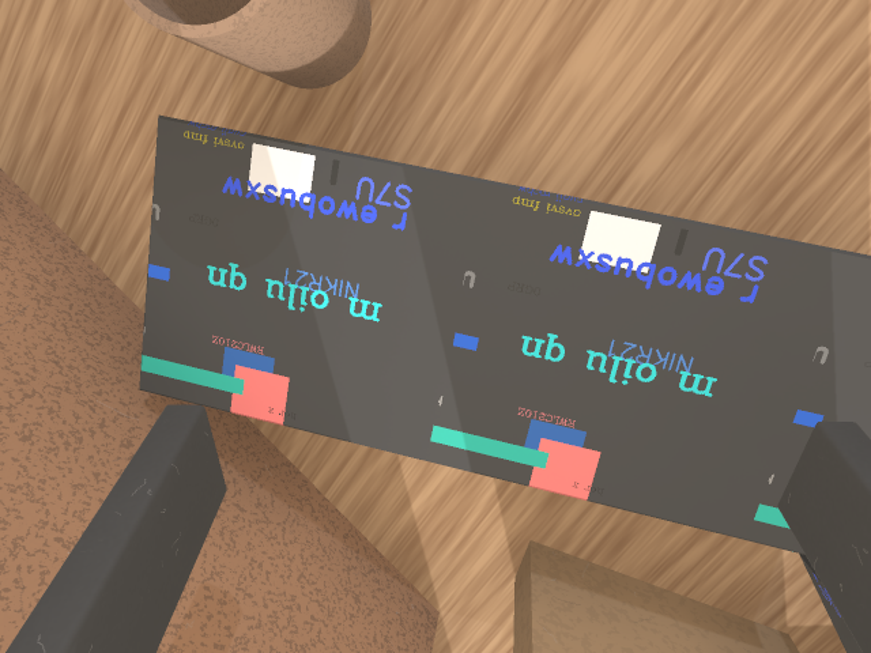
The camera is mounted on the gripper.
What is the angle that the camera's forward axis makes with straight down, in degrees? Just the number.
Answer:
15
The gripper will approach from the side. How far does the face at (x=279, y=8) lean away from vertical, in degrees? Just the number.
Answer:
1
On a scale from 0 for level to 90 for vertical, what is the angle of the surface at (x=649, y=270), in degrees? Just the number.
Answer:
0
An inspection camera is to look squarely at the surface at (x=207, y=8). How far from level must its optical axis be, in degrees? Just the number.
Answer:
1
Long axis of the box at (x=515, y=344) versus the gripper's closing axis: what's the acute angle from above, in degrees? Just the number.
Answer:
10
